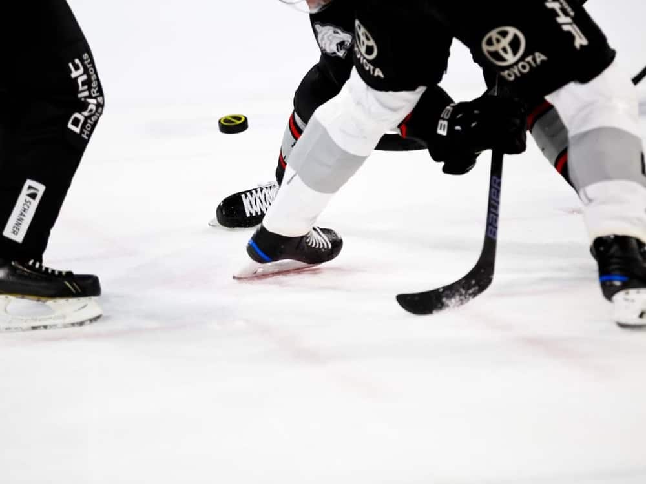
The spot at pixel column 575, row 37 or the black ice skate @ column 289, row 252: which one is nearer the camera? spot at pixel column 575, row 37
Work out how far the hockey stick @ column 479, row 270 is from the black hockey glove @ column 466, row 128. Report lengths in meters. 0.39
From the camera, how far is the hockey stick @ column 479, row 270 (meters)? 3.26
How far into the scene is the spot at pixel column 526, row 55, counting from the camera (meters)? 2.89
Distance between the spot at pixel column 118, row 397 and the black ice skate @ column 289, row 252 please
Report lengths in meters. 0.91
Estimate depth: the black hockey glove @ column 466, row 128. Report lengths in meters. 3.30
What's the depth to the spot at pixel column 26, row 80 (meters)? 3.27
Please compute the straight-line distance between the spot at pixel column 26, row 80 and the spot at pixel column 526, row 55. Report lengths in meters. 1.36
